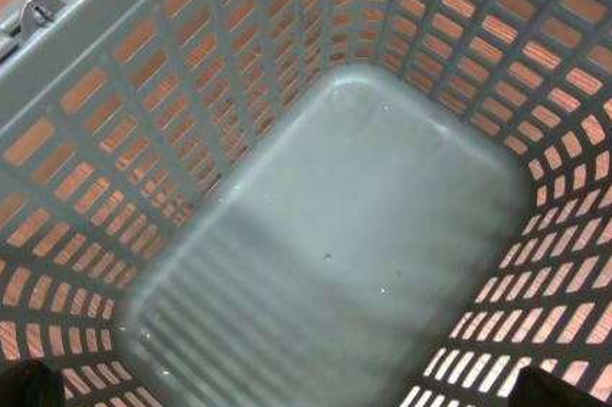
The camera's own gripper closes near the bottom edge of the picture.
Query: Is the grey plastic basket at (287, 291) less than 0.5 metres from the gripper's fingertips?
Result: Yes
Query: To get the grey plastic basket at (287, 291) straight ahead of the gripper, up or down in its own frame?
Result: Down
